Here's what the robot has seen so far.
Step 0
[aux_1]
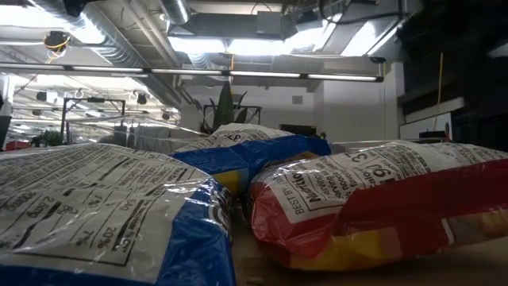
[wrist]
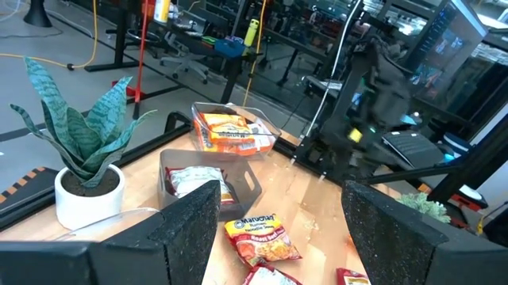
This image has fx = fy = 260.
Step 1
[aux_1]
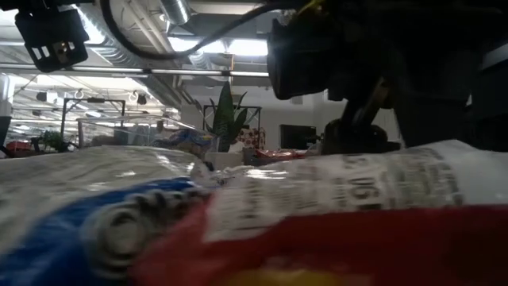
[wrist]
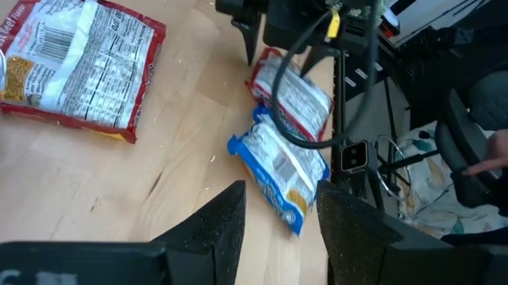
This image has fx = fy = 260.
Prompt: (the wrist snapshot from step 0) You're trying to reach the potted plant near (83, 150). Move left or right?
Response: left

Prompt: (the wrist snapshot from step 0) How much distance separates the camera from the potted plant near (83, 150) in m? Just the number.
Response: 0.370

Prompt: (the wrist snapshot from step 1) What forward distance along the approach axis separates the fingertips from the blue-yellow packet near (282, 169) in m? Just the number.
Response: 0.169

